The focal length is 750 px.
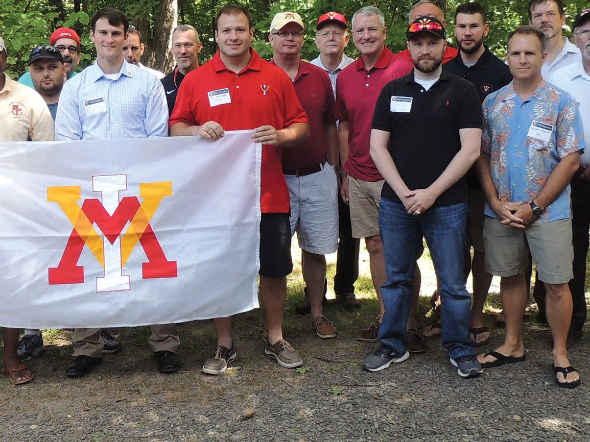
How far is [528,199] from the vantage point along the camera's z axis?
4.50 metres

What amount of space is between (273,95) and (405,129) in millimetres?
865

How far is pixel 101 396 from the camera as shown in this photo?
454cm

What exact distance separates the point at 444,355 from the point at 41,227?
2.69m

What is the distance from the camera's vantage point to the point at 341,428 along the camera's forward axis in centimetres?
408

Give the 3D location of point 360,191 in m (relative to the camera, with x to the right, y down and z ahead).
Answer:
(0.46, -0.22, 5.43)

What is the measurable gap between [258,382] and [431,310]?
1661 millimetres

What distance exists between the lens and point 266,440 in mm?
3981

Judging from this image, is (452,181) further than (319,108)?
No

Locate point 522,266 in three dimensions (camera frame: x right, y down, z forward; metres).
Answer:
(1.37, 0.27, 4.72)

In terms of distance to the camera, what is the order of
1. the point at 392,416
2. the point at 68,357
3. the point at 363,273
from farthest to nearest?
the point at 363,273
the point at 68,357
the point at 392,416

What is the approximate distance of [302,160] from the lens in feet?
16.8

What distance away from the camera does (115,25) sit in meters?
4.59

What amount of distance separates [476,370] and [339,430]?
3.46ft

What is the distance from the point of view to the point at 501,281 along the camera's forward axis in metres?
4.74

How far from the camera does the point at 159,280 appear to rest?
4669 millimetres

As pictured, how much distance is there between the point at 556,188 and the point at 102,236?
270 centimetres

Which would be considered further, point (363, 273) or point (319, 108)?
point (363, 273)

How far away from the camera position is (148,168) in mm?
4607

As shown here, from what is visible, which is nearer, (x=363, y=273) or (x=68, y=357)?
(x=68, y=357)

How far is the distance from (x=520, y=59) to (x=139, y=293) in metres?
2.66

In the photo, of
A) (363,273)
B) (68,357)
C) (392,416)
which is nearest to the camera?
(392,416)

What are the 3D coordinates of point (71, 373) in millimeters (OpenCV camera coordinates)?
(-1439, 973, 4844)
